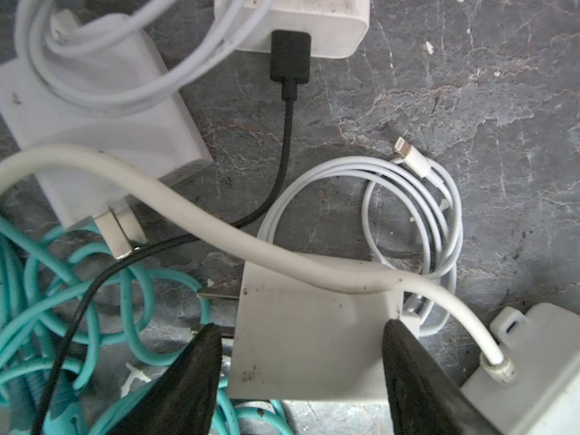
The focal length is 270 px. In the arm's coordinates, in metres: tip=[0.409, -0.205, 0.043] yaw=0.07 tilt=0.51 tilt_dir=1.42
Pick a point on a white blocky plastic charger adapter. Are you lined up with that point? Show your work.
White blocky plastic charger adapter: pixel (323, 0)
Going straight down, the gripper lands at: (303, 341)
Error right in the image ≈ 0.007 m
Error up in the image ≈ 0.111 m
Image right, in the arm's axes = (cos(yaw), sin(yaw)) = (cos(0.07), sin(0.07)) = (0.998, 0.070)
Image up, in the arm's axes = (-sin(yaw), cos(yaw)) = (-0.070, 0.998)
Move = error right · image right + error up · image up = 0.007 · (0.998, 0.070) + 0.111 · (-0.070, 0.998) = (-0.001, 0.111) m
Goal = tip + move = (0.409, -0.205) + (-0.001, 0.111) = (0.408, -0.094) m
Distance to move = √((-0.001)² + 0.111²) = 0.111 m
Lined up (within 0.02 m)? 0.111 ≥ 0.02, so no
